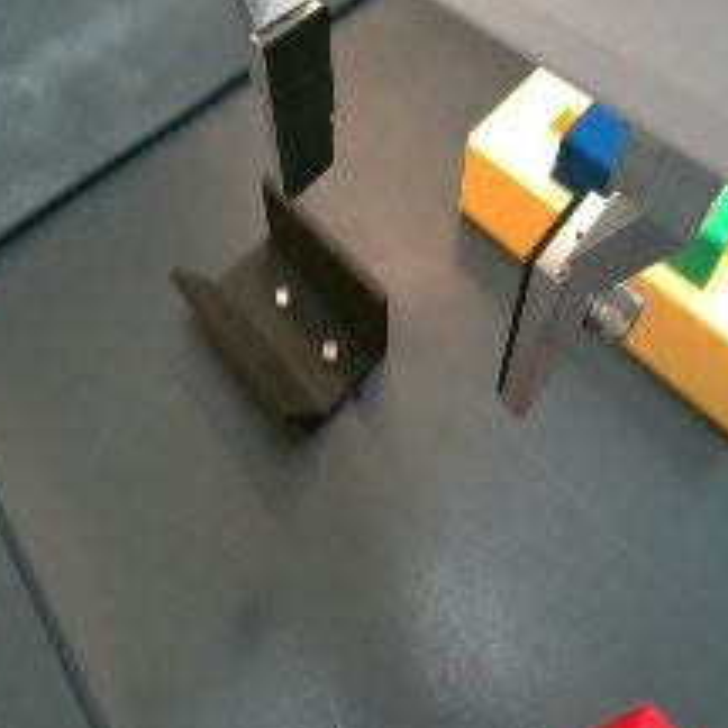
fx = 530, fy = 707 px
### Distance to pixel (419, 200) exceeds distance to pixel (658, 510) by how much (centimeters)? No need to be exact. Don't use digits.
Twelve centimetres.

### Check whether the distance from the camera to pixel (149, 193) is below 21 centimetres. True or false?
False.

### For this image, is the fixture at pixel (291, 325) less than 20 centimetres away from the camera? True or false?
False.

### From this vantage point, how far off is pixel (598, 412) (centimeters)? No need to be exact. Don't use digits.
Thirty-four centimetres.

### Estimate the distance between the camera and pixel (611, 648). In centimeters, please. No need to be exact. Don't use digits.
Twenty-eight centimetres.

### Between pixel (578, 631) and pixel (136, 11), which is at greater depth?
Pixel (136, 11).

